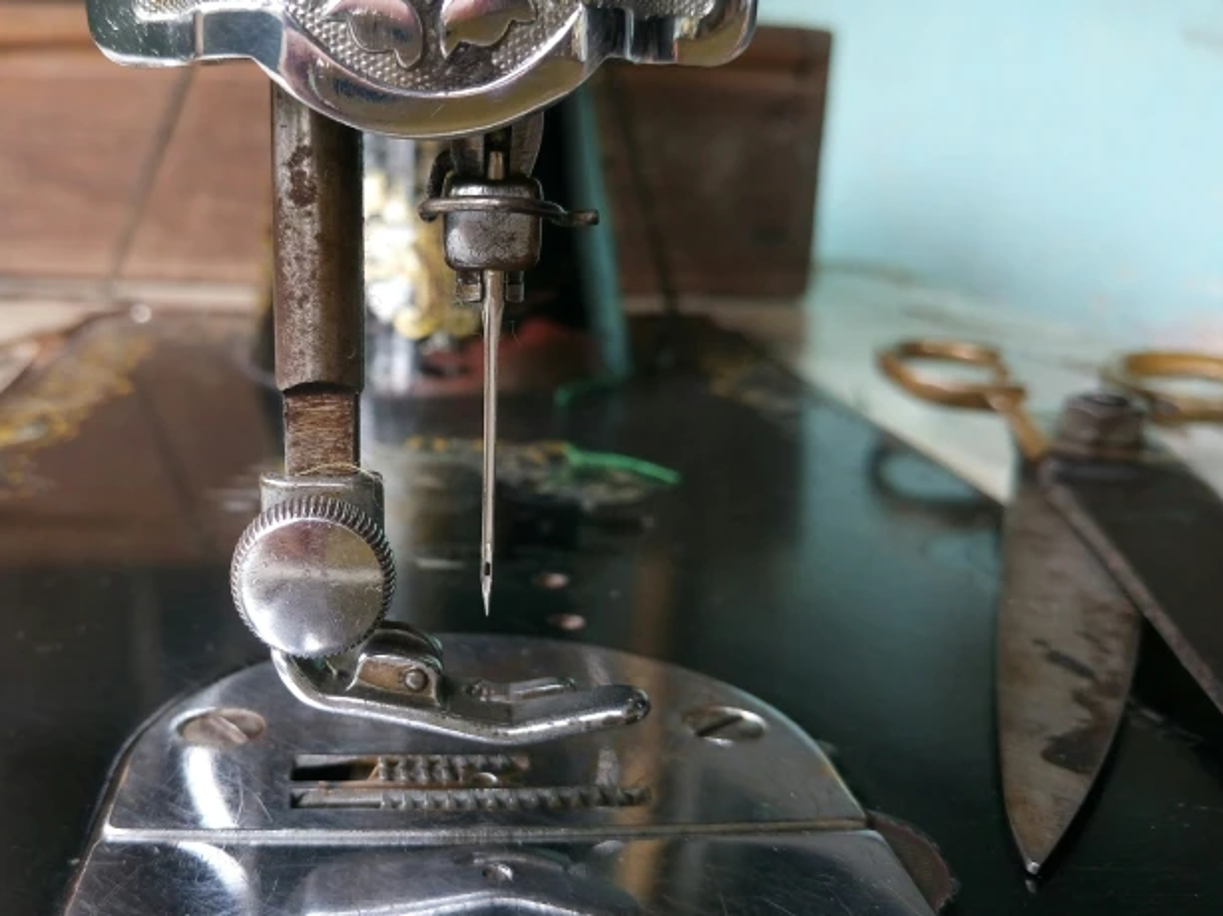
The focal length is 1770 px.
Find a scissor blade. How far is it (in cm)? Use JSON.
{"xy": [1058, 672], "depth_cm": 20.6}
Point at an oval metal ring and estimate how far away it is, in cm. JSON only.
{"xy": [947, 387], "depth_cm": 29.4}
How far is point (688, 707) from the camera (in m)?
0.194
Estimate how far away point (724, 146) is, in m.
0.407
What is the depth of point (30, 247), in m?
0.410
